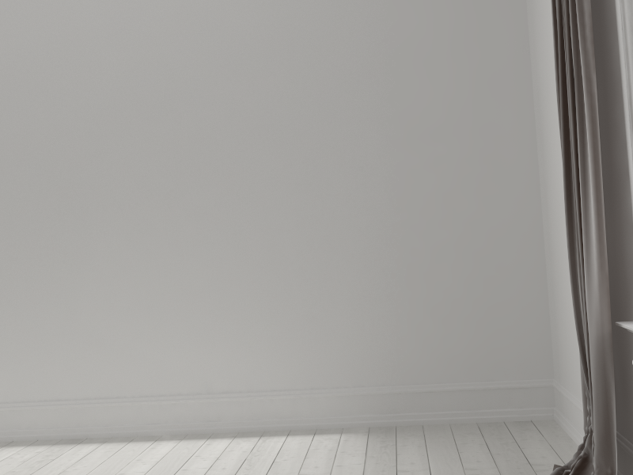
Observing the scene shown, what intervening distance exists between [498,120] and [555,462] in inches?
70.1

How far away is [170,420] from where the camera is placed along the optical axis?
3.98 m

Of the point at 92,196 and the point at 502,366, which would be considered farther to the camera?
the point at 92,196

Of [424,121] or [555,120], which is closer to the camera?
[555,120]

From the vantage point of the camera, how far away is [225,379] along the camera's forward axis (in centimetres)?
395

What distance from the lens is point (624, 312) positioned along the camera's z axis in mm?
2514

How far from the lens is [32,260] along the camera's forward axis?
4081 millimetres

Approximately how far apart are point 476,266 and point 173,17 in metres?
2.22

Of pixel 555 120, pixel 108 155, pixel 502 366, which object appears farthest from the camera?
pixel 108 155

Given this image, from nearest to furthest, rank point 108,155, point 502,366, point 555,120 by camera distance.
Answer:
point 555,120
point 502,366
point 108,155

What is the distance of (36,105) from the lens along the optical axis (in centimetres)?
408

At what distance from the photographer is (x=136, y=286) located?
158 inches

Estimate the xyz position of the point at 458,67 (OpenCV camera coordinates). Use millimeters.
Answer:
(784, -937, 3826)

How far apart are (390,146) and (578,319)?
158 cm

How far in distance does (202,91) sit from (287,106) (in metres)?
0.50

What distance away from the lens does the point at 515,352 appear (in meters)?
3.78

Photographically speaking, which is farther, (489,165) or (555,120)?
(489,165)

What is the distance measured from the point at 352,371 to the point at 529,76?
1.89 metres

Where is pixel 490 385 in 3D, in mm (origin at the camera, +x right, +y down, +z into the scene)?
(940, 798, 3783)

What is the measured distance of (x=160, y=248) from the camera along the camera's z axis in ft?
13.1

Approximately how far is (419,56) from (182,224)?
64.1 inches

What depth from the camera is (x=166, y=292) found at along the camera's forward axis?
3.99 meters

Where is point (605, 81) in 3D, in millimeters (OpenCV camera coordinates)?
(1062, -574, 2532)
